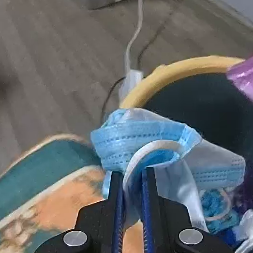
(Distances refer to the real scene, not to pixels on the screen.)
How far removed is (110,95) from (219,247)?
625mm

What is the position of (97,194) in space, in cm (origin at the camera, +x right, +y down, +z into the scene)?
(-2.8, 6.7, 28.9)

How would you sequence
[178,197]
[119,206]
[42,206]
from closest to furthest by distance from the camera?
[119,206]
[178,197]
[42,206]

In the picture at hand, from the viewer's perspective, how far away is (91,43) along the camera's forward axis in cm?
80.9

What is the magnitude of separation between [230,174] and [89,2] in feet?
2.876

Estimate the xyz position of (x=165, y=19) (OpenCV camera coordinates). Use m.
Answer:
(0.118, -0.322, 0.855)

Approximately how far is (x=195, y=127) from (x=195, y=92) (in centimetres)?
6.1

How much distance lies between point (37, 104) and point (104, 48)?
0.803ft

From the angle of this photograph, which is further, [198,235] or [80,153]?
[80,153]

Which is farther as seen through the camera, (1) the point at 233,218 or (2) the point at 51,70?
(2) the point at 51,70

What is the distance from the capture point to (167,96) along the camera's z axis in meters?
0.348

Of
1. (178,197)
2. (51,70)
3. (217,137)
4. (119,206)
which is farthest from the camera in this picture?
(51,70)

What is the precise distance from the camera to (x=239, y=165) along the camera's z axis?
0.161 m

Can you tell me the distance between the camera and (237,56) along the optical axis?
735 mm

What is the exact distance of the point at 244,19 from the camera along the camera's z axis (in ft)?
2.346

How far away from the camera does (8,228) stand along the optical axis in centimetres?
26.6

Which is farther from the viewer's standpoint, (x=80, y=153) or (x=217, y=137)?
(x=217, y=137)

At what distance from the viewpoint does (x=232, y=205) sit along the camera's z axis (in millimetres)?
421

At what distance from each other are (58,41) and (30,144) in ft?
1.166

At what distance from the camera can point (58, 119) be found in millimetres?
656

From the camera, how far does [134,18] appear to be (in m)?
0.871

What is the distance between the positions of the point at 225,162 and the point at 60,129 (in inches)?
20.46

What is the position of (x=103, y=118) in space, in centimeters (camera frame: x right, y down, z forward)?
(-5.0, -1.7, 64.7)
